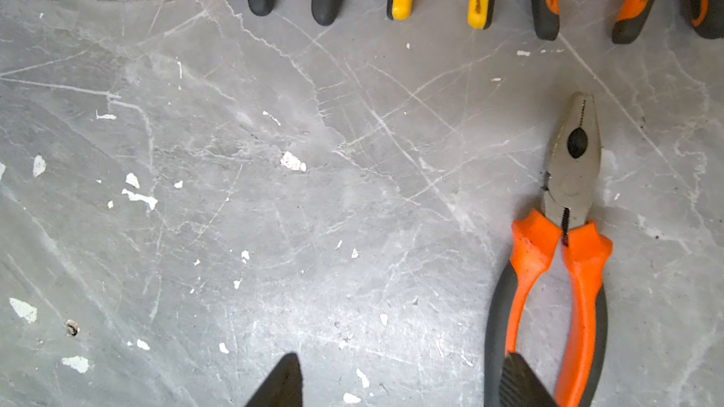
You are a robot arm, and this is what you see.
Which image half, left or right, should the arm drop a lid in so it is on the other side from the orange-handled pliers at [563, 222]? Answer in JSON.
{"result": "left"}
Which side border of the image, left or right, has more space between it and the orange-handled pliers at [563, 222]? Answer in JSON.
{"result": "left"}
